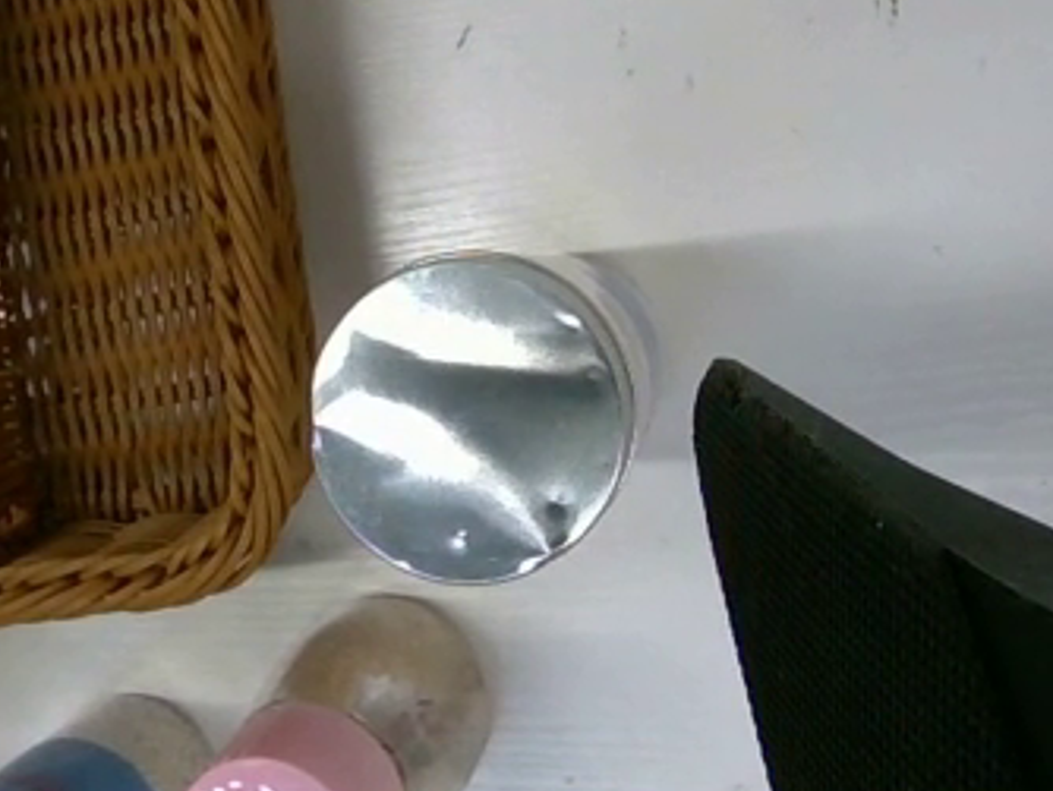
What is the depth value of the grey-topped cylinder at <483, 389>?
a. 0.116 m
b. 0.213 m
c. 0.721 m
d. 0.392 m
b.
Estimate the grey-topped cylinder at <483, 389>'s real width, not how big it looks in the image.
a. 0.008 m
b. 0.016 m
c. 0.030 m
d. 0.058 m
d.
